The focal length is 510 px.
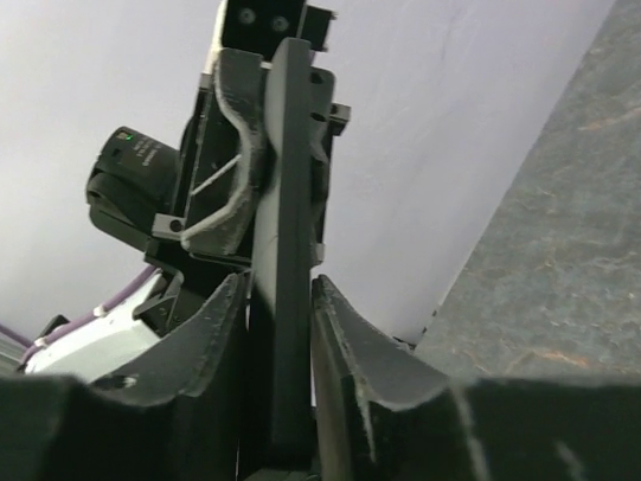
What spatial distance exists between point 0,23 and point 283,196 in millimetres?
731

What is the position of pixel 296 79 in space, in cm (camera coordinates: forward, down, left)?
(17.2, -5.4, 0.8)

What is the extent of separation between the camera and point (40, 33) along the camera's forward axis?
66.6cm

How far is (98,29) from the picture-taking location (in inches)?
26.38

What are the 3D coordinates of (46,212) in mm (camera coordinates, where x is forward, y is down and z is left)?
(731, -41, 407)

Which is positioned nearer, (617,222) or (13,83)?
(617,222)

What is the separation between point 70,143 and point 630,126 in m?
0.69

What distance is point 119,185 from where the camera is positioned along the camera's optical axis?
0.30 m

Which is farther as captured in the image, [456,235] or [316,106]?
[456,235]

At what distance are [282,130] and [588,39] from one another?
71.2cm

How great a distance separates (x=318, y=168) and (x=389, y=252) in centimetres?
62.4

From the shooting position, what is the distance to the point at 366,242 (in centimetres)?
76.9

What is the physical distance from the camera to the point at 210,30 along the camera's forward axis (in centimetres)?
68.0

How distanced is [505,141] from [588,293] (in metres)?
0.34

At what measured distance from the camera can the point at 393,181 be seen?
0.75 metres

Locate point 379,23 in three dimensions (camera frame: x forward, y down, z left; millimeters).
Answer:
(693, -295, -80)

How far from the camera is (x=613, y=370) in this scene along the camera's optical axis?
0.40 metres

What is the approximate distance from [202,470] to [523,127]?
758 mm

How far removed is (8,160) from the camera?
0.71 metres

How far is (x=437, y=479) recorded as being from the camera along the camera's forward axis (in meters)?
0.04

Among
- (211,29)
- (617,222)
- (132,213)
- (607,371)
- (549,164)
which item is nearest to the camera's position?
(132,213)

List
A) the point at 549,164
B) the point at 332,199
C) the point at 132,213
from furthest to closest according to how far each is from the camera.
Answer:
the point at 332,199 > the point at 549,164 > the point at 132,213

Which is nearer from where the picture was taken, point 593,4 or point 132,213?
point 132,213
